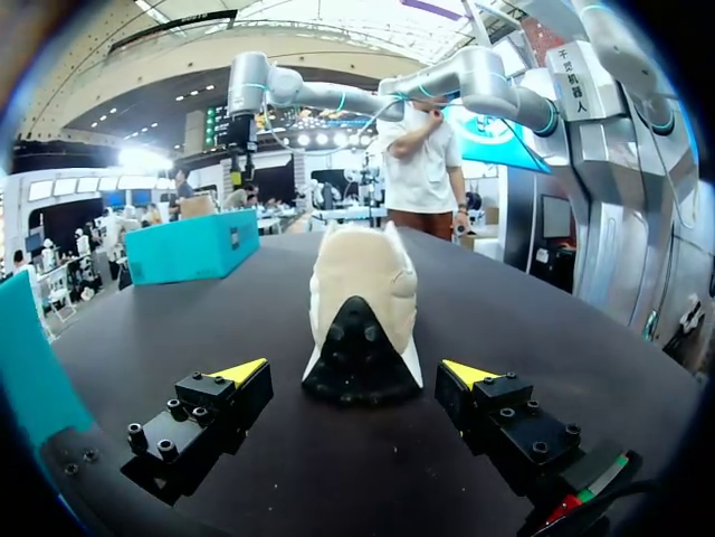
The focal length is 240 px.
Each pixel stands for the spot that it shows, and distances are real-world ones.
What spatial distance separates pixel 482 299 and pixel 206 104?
298.07 inches

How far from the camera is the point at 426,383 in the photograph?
17.3cm

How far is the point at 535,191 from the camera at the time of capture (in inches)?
53.48

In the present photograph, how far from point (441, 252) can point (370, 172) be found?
2.239m

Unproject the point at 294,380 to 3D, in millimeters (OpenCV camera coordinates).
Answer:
(-52, 90, 181)

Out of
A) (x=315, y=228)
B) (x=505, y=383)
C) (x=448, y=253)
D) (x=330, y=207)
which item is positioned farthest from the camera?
(x=330, y=207)

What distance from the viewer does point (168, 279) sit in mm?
429

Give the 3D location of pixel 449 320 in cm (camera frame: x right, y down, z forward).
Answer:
(11.5, 5.6, 26.8)

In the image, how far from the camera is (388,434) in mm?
128

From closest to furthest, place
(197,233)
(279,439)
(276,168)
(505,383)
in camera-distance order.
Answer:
(505,383), (279,439), (197,233), (276,168)

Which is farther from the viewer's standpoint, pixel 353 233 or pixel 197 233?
pixel 197 233

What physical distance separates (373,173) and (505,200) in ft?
5.448

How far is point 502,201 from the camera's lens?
1.690 m

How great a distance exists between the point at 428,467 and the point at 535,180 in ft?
6.627

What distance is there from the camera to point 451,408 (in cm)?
8.3

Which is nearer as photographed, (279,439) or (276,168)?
(279,439)

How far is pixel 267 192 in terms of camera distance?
18.618 ft

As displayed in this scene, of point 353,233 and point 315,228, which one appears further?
point 315,228

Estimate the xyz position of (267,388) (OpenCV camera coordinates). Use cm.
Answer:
(-4.5, 5.8, 10.4)

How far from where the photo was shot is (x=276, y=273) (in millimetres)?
477

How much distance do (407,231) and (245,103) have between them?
78.2 cm

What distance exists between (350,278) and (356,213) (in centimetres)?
231.5

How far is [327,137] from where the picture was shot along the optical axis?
18.762ft
